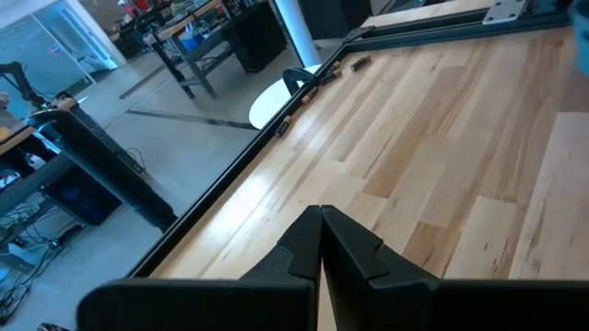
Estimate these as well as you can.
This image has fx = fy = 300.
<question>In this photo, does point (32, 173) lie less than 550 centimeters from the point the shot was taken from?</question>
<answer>Yes</answer>
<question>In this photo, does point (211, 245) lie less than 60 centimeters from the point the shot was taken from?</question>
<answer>Yes</answer>
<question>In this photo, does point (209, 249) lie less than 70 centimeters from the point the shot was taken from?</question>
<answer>Yes</answer>
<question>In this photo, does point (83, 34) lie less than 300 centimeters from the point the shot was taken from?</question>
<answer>No</answer>
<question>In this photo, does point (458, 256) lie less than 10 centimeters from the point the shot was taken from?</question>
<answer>No</answer>
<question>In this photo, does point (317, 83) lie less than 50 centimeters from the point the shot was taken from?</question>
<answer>No</answer>
